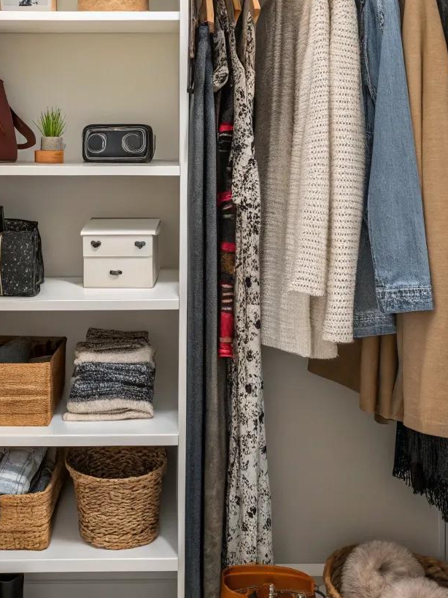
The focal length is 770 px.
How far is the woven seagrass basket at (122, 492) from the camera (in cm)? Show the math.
Endpoints: (116, 446), (116, 550)
Real size ≈ 25.8 cm
Size in the image = 550 - 446 = 104 px
Depth = focal length · real size / size in the image = 770 · 25.8 / 104 = 191.0 cm
